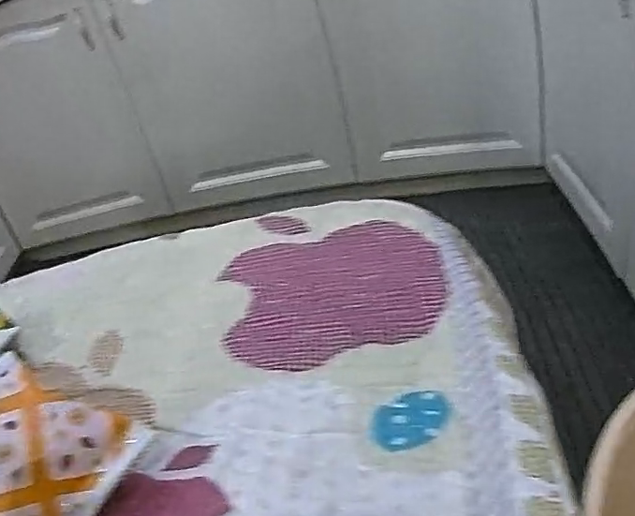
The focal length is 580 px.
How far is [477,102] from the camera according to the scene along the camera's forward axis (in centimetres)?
128.3

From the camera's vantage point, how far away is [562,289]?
105.4cm

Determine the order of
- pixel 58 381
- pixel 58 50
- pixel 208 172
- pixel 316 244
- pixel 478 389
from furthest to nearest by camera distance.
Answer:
pixel 208 172, pixel 58 50, pixel 316 244, pixel 58 381, pixel 478 389

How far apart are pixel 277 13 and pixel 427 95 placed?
37.0 cm

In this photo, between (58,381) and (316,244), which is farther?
(316,244)

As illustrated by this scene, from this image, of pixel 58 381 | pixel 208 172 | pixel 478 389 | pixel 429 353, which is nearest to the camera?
pixel 478 389

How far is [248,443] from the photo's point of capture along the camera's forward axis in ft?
0.762

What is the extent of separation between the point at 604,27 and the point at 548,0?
253mm

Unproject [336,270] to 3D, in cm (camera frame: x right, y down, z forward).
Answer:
(1.1, 0.7, 32.6)

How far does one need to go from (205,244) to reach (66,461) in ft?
0.644

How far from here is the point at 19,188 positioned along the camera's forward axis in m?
1.366

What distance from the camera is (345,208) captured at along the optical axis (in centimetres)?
37.5

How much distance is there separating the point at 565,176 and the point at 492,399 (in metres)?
1.121

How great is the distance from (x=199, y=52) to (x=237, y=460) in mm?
1141

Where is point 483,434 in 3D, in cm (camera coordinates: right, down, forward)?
(6.8, 6.6, 21.8)

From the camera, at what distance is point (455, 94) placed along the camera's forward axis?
1.272 metres

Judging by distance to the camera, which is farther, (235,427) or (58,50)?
(58,50)

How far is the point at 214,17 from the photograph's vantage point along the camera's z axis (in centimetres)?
116.1

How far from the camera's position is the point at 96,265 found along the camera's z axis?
1.241 feet

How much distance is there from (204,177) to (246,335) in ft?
3.762

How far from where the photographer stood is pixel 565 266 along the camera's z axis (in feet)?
3.639

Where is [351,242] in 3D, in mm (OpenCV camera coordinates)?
(20, -10, 344)

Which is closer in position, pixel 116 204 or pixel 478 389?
pixel 478 389
